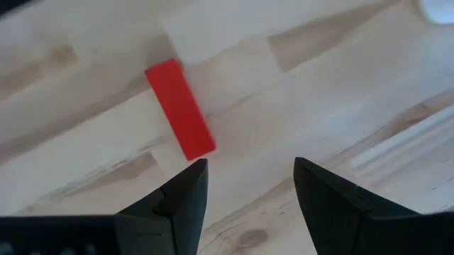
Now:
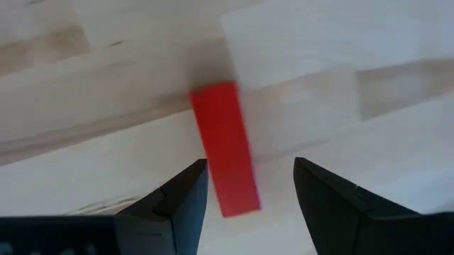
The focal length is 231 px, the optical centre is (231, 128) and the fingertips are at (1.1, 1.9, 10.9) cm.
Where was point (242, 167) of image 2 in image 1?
[197, 123]
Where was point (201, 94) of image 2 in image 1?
[152, 71]
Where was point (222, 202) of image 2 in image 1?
[184, 149]
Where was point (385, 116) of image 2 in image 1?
[299, 67]
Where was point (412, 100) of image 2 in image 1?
[317, 51]
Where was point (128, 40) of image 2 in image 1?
[102, 46]
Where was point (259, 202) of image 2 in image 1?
[214, 145]
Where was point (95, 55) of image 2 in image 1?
[82, 61]
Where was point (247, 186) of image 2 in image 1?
[203, 136]
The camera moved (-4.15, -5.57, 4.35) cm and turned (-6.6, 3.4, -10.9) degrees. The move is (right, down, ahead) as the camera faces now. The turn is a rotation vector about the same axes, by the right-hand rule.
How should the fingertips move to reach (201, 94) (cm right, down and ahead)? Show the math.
Match in image 1: (152, 71)
Lens distortion: small
With the camera's turn undone = (152, 71) rotated by (6.6, -3.4, 10.9) degrees = (149, 24)
Parallax in y = 24 - 94 = -70 px
Pixels from centre = 24 - 128 = -104 px
Depth = (focal length * move down - pixels from centre * move ahead) / parallax = (231 * (-5.57) - (-104) * 4.35) / (-70) = (-1286.67 - (-452.4)) / (-70) = -834.27 / (-70) = 11.9 cm
Right of the camera = (x - centre x) * depth / focal length = (201 - 231) * 11.9 / 231 = -1.5 cm
Down from the camera = (y - centre y) * depth / focal length = (94 - 128) * 11.9 / 231 = -1.8 cm
Offset = (right, down, depth) - fingertips = (-1.5, -1.8, 11.9) - (1.1, 1.9, 10.9) = (-2.6, -3.7, 1.0) cm
If I closed now, would that point be between the fingertips? no
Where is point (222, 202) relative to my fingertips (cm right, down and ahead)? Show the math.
Match in image 1: (184, 149)
Lens distortion: small
With the camera's turn undone = (184, 149) rotated by (6.6, -3.4, 10.9) degrees = (169, 112)
Parallax in y = 112 - 202 = -90 px
Pixels from centre = 112 - 128 = -16 px
Depth = (focal length * move down - pixels from centre * move ahead) / parallax = (231 * (-5.57) - (-16) * 4.35) / (-90) = (-1286.67 - (-69.6)) / (-90) = -1217.07 / (-90) = 13.5 cm
Right of the camera = (x - centre x) * depth / focal length = (222 - 231) * 13.5 / 231 = -0.5 cm
Down from the camera = (y - centre y) * depth / focal length = (202 - 128) * 13.5 / 231 = 4.3 cm
Offset = (right, down, depth) - fingertips = (-0.5, 4.3, 13.5) - (1.1, 1.9, 10.9) = (-1.6, 2.4, 2.6) cm
If I closed now, would that point be between the fingertips? no
